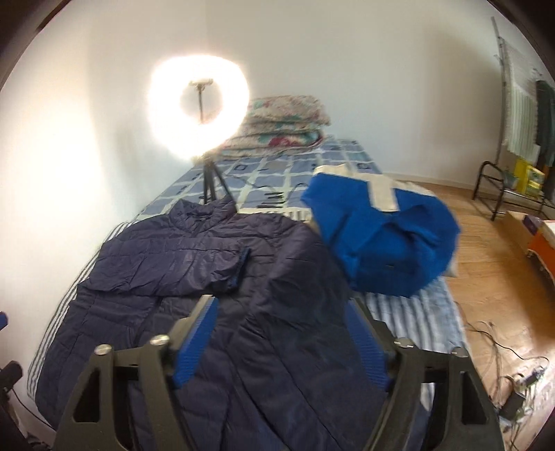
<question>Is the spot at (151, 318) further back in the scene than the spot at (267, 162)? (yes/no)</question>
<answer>No</answer>
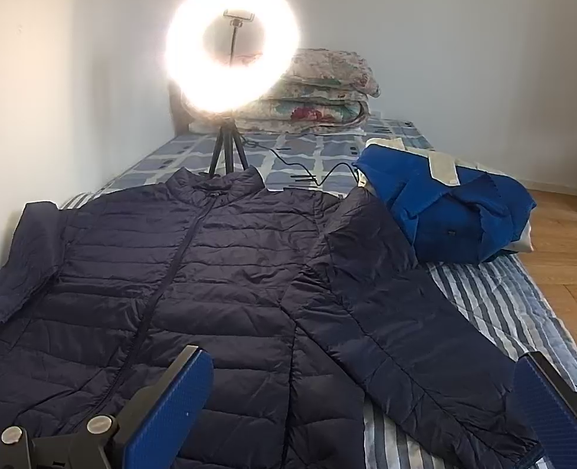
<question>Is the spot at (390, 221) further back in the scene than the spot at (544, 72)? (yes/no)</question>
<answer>No</answer>
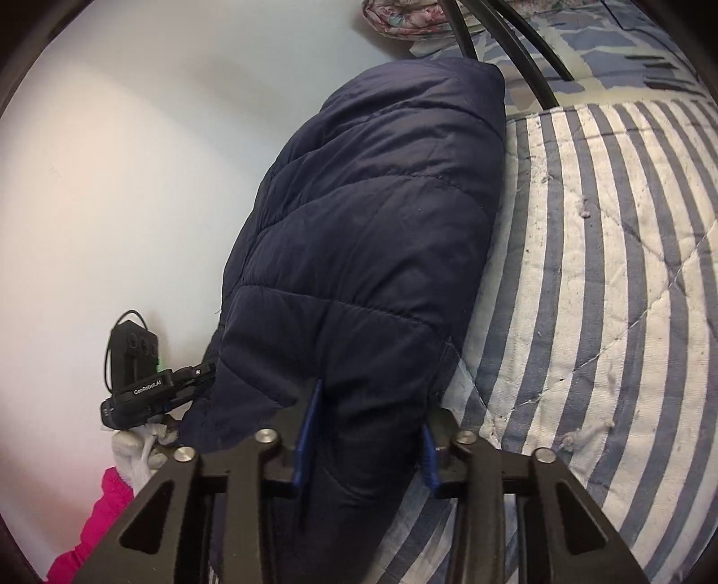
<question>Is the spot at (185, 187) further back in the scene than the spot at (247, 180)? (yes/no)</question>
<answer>No</answer>
